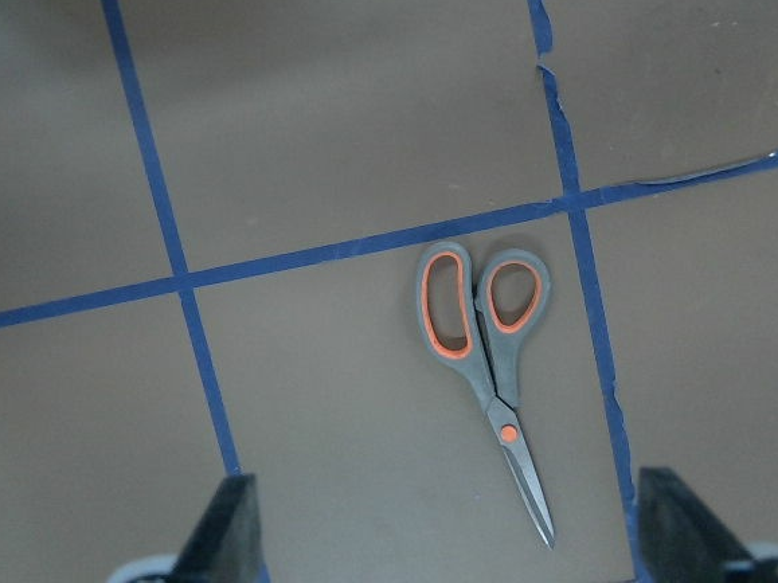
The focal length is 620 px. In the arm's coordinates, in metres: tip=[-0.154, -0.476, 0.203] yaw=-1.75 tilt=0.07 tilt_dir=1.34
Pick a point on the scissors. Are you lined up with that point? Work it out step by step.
Scissors: at (483, 357)
Where the gripper would land: (447, 322)
Gap right in the picture ~ 0.021 m
Gap up in the picture ~ -0.019 m
Picture right, in the arm's axes = (cos(yaw), sin(yaw)) = (cos(-1.75), sin(-1.75)) = (-0.178, -0.984)
Picture up, in the arm's axes = (-sin(yaw), cos(yaw)) = (0.984, -0.178)
Move = gap right * picture right + gap up * picture up = 0.021 * (-0.178, -0.984) + (-0.019) * (0.984, -0.178) = (-0.022, -0.017) m
Goal = tip + move = (-0.154, -0.476) + (-0.022, -0.017) = (-0.176, -0.493) m
Distance to move = sqrt((-0.022)**2 + (-0.017)**2) = 0.028 m
Lined up (within 0.02 m)? 0.028 >= 0.02, so no
